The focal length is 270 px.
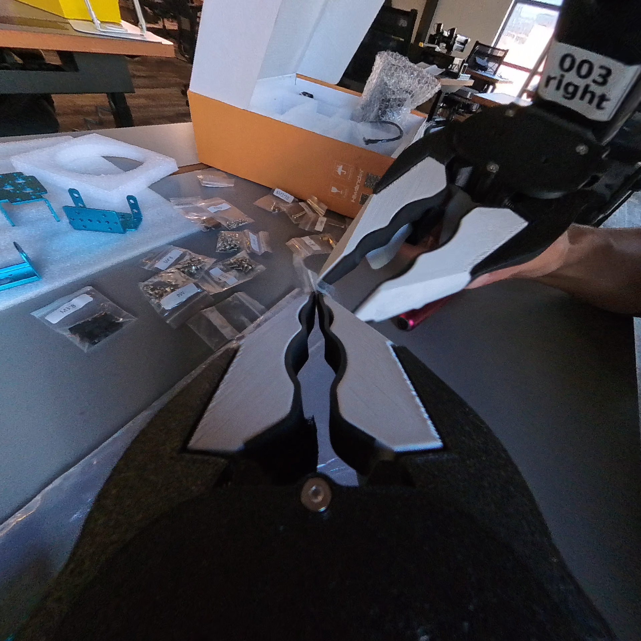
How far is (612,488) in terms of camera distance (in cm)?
19.7

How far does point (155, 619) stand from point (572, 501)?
262 millimetres

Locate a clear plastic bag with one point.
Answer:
[305, 274]

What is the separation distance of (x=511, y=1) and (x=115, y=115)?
6217mm

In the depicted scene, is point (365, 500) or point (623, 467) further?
point (623, 467)

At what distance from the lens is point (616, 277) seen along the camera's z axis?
275 mm

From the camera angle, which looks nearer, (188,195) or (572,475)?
(572,475)

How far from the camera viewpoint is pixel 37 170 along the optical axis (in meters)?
0.289

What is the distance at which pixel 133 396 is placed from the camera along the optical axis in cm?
17.7

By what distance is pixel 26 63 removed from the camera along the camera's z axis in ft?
2.500

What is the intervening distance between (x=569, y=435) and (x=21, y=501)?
0.364m

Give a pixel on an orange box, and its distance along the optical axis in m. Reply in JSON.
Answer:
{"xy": [277, 145], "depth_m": 0.349}

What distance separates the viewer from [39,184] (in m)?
0.254

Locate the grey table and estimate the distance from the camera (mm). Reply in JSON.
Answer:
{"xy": [485, 364], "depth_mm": 252}

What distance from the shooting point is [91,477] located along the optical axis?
14.7 centimetres

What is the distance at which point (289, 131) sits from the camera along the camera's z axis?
33.3 cm

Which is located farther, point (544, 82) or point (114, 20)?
point (114, 20)

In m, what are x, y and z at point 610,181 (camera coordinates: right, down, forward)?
(1.651, -0.793, 1.530)

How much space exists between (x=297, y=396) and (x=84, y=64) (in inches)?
49.55

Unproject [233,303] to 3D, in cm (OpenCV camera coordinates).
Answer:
(-7.8, -1.5, 24.3)
